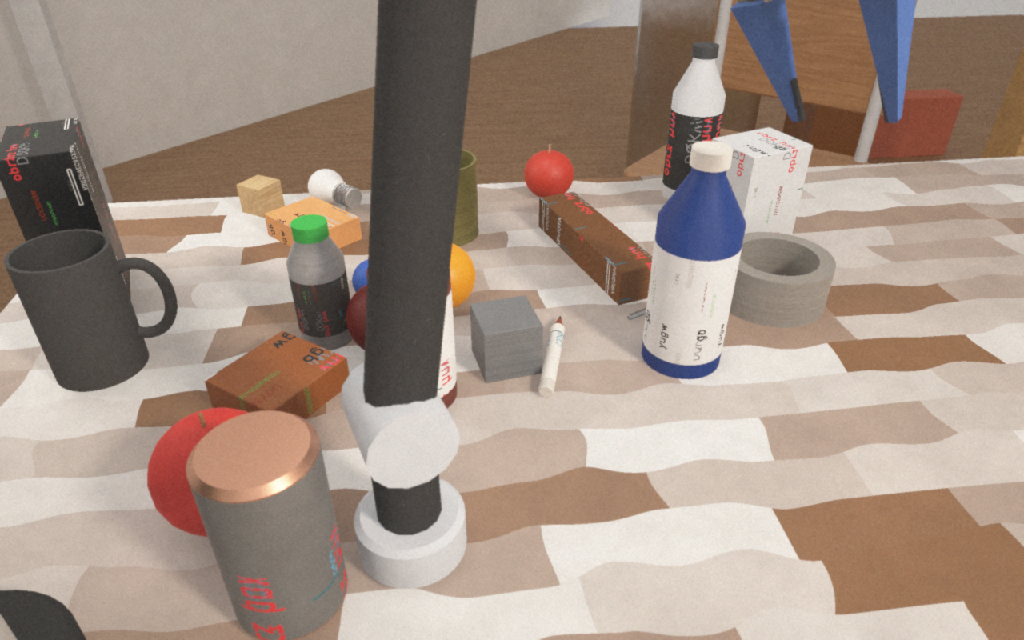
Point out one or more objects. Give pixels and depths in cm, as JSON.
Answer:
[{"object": "marker", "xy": [552, 359], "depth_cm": 61.5}, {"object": "box", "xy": [280, 378], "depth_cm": 56.8}]

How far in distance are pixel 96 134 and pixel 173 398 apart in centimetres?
270.2

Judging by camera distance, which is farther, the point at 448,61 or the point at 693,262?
the point at 693,262

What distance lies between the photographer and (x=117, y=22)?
272.8 cm

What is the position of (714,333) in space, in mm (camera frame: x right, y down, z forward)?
(166, 11, 591)

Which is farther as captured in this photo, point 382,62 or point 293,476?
point 293,476

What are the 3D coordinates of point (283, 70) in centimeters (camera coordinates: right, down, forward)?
(-106.5, -116.1, 335.9)

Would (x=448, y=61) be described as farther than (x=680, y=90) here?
No

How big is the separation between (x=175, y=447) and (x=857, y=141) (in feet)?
8.469

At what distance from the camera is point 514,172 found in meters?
2.817

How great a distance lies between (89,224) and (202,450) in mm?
384

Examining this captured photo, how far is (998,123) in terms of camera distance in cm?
183.4

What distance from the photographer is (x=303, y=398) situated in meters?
0.561

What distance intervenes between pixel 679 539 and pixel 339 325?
13.46 inches

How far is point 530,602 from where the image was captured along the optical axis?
433mm

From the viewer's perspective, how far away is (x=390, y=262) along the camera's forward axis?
33.8 centimetres

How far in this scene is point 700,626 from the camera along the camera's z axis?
0.419 metres

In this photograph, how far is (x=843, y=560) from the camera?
0.457m
